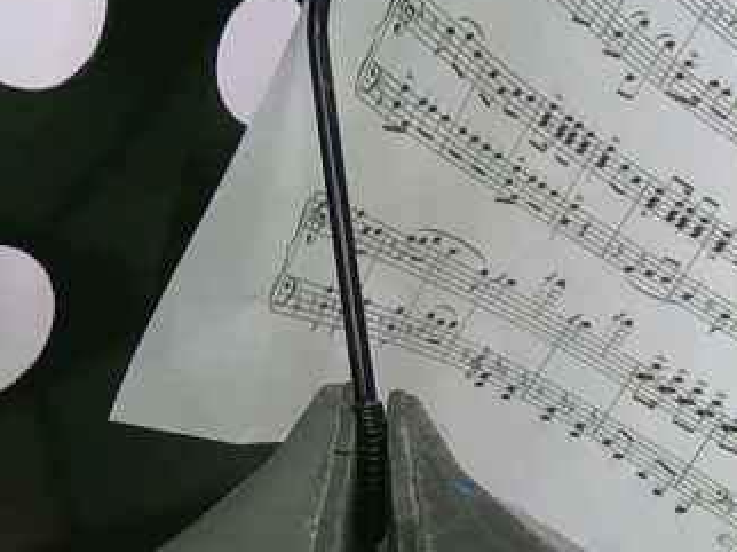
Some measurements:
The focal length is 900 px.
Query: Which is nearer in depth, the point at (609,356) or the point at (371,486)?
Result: The point at (371,486).
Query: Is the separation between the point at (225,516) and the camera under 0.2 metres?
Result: Yes.
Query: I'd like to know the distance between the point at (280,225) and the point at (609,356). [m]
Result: 0.097 metres.
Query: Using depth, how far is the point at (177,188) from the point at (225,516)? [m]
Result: 0.064 metres.
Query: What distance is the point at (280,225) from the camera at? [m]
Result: 0.157 metres.
